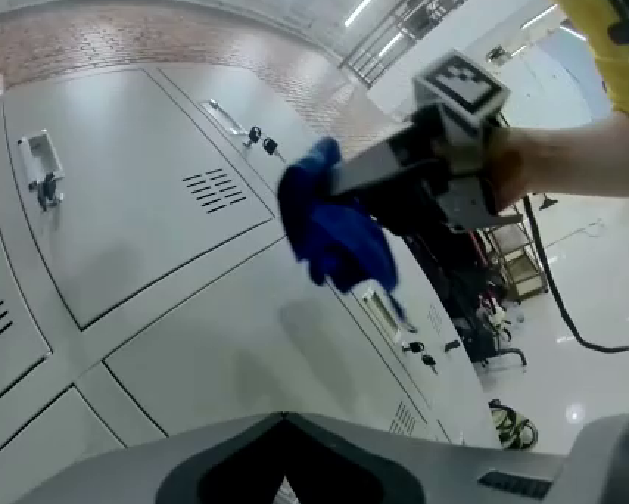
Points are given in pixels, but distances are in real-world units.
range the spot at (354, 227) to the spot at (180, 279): 17 cm
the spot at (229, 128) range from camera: 36 cm
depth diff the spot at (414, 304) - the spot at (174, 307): 28 cm
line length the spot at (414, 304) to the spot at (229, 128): 49 cm
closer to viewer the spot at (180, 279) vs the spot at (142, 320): The spot at (142, 320)
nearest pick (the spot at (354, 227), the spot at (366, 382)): The spot at (354, 227)
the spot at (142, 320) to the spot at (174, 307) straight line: 3 cm
